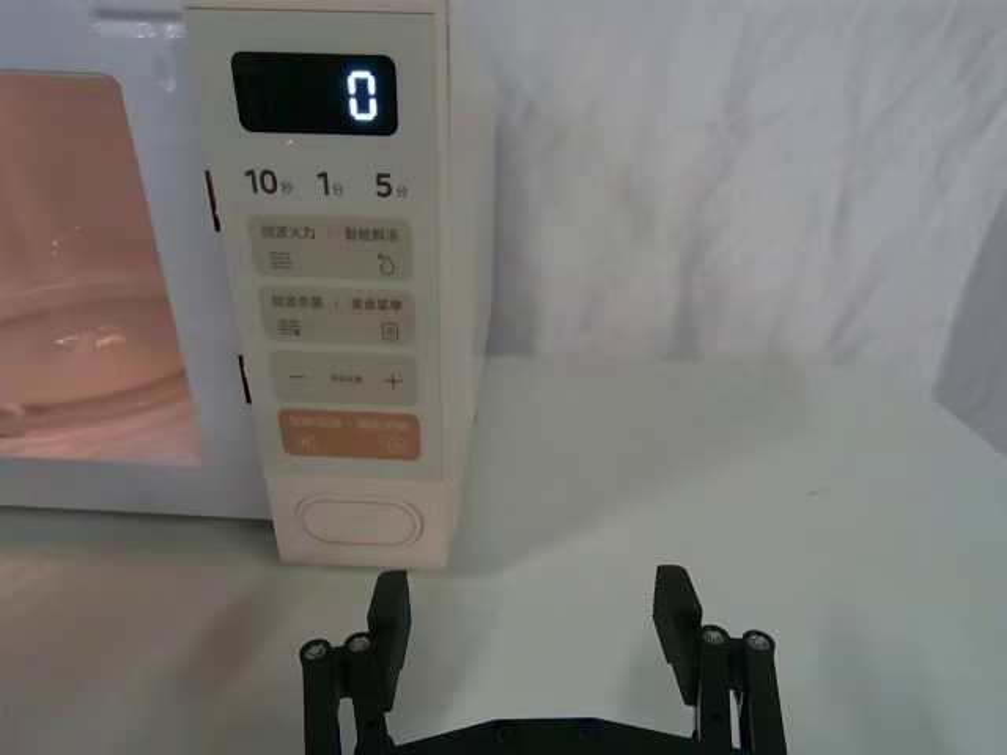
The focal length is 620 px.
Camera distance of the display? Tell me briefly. From the viewpoint of this photo, the display is 20.0 cm away.
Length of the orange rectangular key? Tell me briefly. The estimated length of the orange rectangular key is 5.9 cm.
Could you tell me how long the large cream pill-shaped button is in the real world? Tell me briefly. At its longest, the large cream pill-shaped button measures roughly 5.8 cm.
